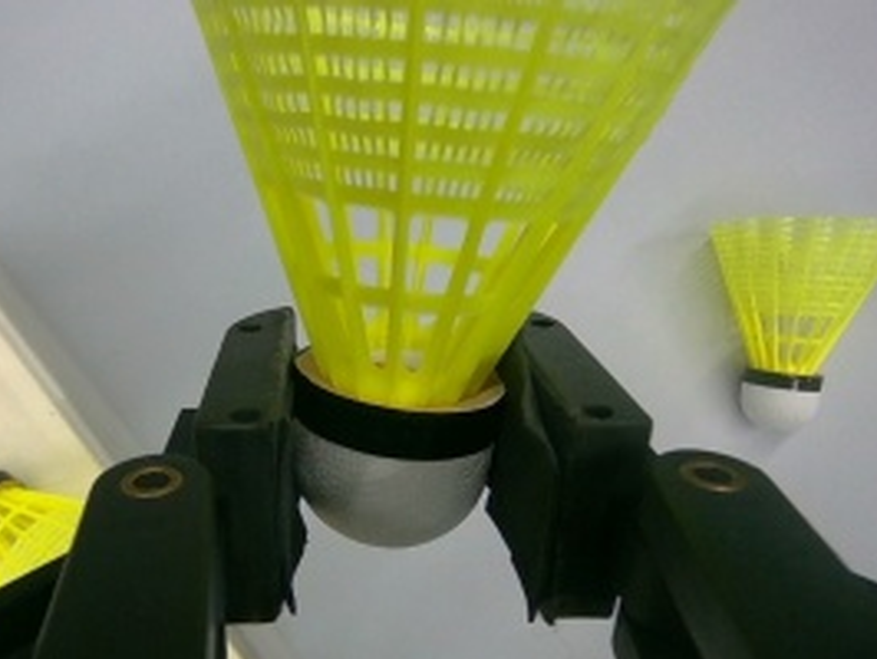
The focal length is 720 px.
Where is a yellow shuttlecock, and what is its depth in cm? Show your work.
Location: (802, 265)
Edge pixels: (811, 219), (811, 416)
Size in pixels = 416 − 219 = 197 px
Real size ≈ 7.4 cm
Depth = focal length × real size ÷ size in pixels = 720 × 7.4 ÷ 197 = 27.0 cm
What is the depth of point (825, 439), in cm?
29.8
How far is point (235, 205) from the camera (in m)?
0.28
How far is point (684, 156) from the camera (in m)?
0.31
